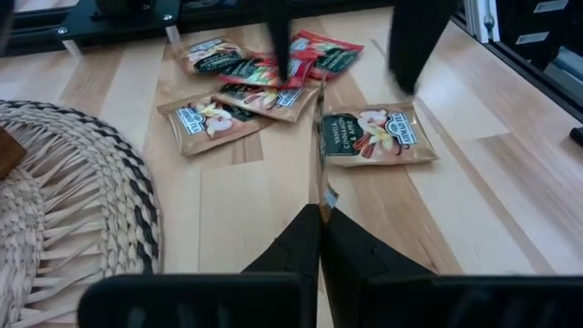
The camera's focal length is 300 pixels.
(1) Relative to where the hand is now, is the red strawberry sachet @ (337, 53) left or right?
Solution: right
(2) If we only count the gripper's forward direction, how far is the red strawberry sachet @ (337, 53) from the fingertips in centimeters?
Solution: 21.3
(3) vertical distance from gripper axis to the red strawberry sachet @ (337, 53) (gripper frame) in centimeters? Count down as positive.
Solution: -6.2
